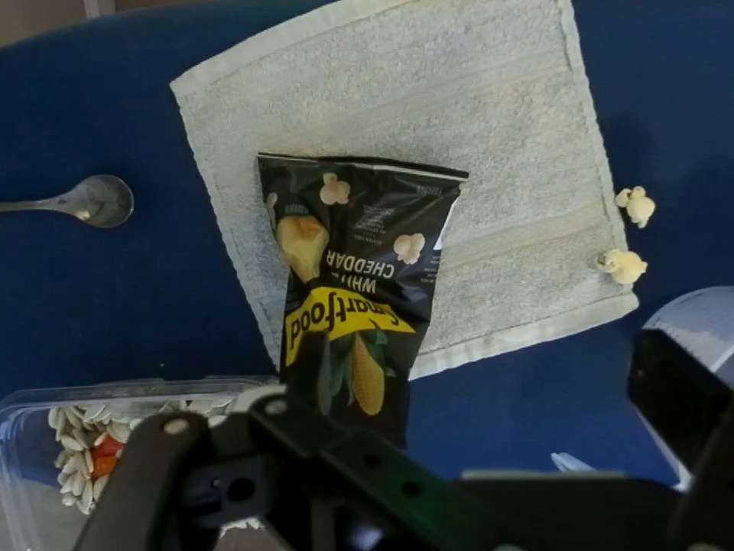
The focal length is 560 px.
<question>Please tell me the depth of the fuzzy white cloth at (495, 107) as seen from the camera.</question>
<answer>In camera coordinates, the fuzzy white cloth at (495, 107) has a depth of 12.8 inches.</answer>
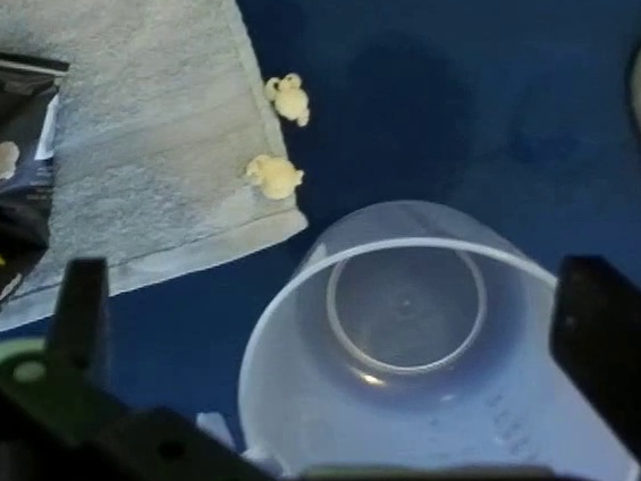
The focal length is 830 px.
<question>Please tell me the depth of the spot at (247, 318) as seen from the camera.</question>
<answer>In camera coordinates, the spot at (247, 318) has a depth of 16.5 inches.</answer>
